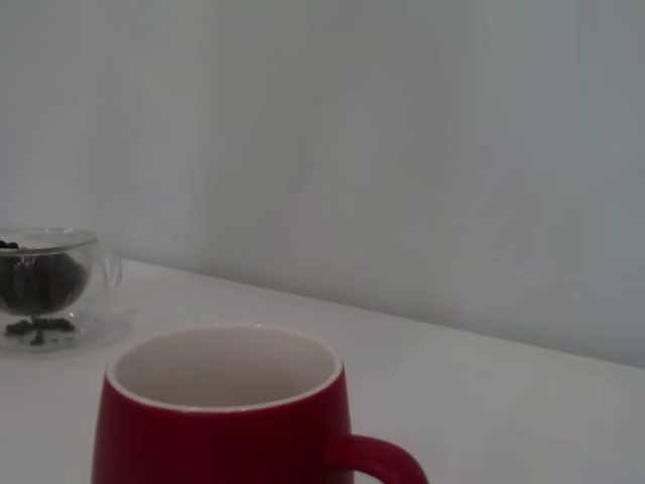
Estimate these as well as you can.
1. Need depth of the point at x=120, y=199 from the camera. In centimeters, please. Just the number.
68.7
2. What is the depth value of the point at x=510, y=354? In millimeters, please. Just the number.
498
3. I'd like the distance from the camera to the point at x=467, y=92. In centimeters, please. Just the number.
49.9
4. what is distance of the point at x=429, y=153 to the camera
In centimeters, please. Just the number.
52.2
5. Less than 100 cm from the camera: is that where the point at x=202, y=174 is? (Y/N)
Y
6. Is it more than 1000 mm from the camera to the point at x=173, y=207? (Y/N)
N
